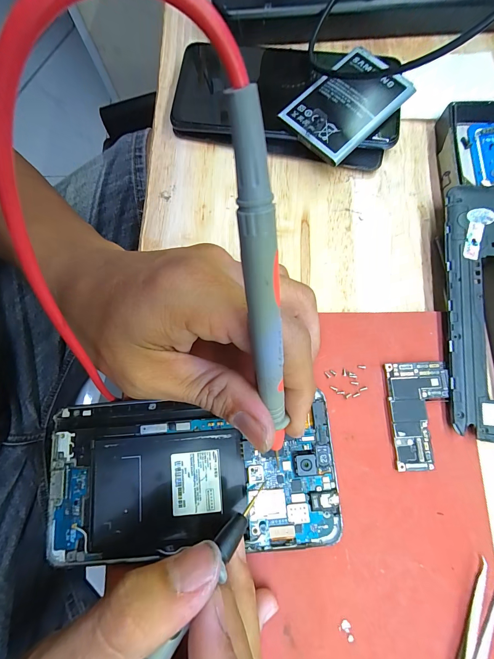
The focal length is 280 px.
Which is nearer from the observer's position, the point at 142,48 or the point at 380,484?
the point at 380,484

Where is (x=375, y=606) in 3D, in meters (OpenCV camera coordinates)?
(0.063, 0.136, 0.139)

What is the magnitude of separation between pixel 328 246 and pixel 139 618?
0.637 feet

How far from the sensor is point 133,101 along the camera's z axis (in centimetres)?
73.5

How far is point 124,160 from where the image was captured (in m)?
0.314

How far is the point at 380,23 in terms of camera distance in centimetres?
21.2

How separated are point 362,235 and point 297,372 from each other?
12.5 centimetres

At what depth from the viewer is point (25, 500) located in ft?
1.120

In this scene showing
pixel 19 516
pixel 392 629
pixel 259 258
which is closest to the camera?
pixel 259 258

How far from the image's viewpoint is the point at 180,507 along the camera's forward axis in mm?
148

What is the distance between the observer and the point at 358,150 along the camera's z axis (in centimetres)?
19.0

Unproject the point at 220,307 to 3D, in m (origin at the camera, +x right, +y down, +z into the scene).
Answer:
(-0.009, -0.008, 0.097)

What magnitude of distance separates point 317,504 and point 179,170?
0.226 metres

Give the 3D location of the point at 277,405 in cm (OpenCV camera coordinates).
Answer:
(1.2, 3.0, 11.2)

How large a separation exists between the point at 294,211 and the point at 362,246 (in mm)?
51

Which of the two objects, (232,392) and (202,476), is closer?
(232,392)

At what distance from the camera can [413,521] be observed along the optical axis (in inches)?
5.76

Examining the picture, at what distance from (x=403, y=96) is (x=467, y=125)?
0.166 ft

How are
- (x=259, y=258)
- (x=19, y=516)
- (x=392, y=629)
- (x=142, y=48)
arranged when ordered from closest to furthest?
(x=259, y=258) < (x=392, y=629) < (x=19, y=516) < (x=142, y=48)

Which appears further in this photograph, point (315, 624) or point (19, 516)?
point (19, 516)

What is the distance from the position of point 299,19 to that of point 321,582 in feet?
1.180

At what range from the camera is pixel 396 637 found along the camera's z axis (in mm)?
138

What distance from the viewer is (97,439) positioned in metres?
0.155
